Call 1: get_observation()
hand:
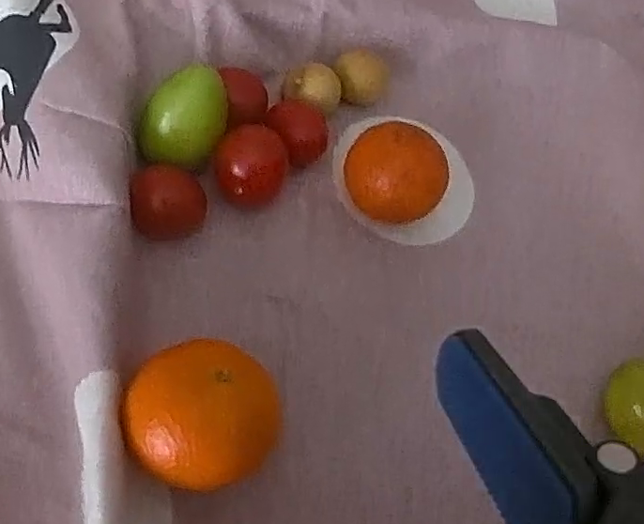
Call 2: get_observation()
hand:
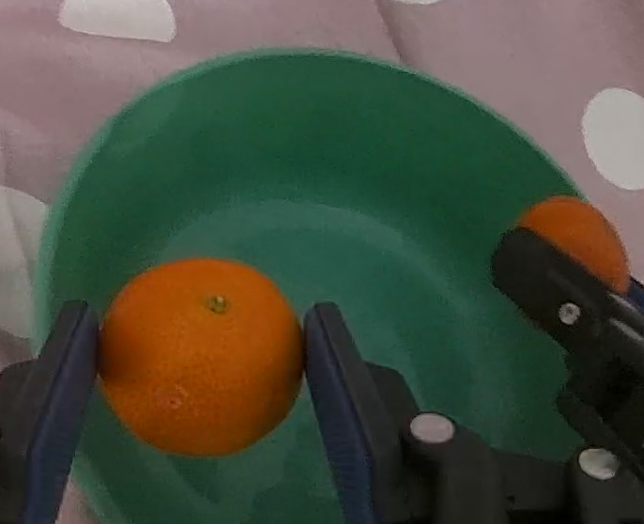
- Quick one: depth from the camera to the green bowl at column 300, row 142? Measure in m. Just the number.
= 0.235
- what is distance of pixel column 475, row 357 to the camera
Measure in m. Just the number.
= 0.246
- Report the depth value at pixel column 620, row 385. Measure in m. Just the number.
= 0.083
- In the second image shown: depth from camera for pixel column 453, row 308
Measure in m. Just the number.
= 0.257
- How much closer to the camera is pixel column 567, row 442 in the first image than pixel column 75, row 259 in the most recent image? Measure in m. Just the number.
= 0.070
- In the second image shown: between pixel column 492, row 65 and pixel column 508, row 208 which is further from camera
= pixel column 492, row 65
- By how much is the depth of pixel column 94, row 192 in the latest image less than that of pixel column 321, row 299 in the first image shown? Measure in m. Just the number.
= 0.057
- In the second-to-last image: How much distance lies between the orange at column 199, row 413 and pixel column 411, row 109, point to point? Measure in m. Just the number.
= 0.190
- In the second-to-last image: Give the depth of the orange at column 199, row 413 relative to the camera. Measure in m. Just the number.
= 0.144
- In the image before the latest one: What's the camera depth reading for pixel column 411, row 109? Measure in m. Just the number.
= 0.276
